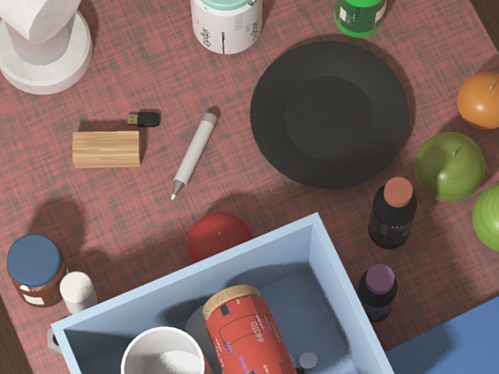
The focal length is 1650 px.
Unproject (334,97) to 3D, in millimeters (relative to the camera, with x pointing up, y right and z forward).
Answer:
(106, 101, 1948)

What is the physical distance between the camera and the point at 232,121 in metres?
1.943

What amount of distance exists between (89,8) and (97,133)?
0.574ft

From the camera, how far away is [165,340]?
175.2 centimetres

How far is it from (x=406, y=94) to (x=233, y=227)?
0.930 feet

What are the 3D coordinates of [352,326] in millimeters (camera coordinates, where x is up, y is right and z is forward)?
(-147, 109, 1740)

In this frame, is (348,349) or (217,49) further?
(217,49)

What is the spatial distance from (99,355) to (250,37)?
1.361 feet

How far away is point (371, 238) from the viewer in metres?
1.889

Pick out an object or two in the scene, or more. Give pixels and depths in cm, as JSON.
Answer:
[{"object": "jar", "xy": [37, 269], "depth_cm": 178.5}, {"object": "cylinder", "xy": [78, 292], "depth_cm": 180.8}]

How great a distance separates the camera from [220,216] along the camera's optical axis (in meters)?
1.838

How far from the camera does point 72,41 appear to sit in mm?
1939

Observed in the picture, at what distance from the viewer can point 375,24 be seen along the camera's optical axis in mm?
1955

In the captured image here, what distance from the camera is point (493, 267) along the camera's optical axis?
6.179ft

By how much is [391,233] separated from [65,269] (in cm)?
36.3

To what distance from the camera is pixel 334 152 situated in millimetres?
1925
